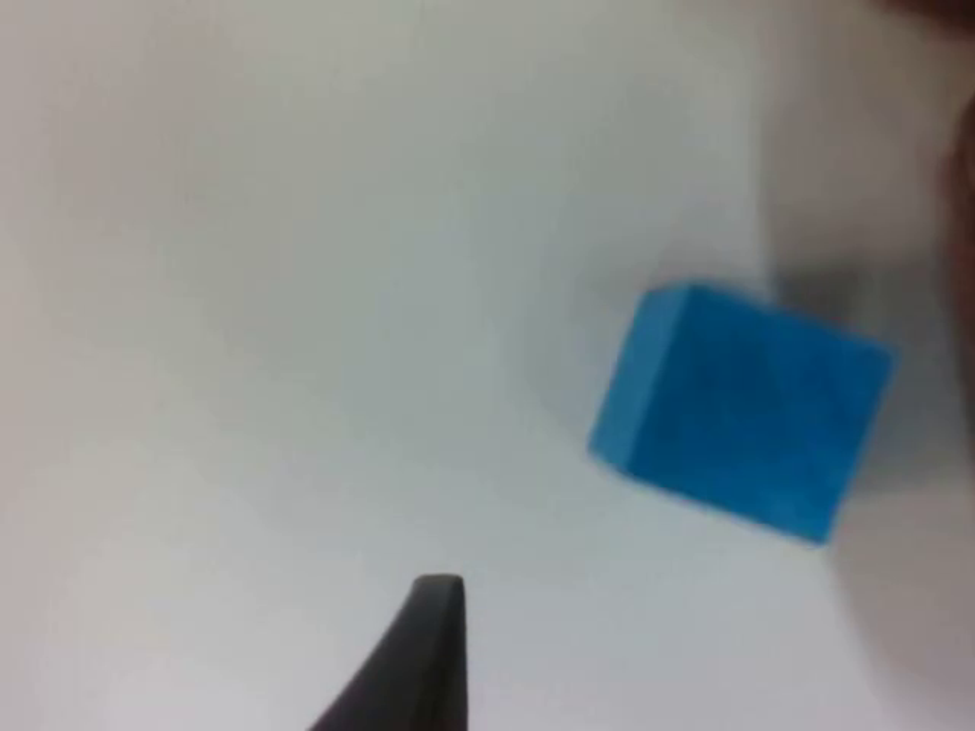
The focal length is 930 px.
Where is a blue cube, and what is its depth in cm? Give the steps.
Pixel: (739, 407)
Edges: (619, 362), (860, 449)
Size in the image = √((860 - 619)² + (449 - 362)²) = 256 px
Physical size ≈ 6.3 cm
Depth = focal length × physical size / size in the image = 930 × 6.3 / 256 = 22.9 cm
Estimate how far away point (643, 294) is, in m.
0.25
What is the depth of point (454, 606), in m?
0.13
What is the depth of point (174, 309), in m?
0.25
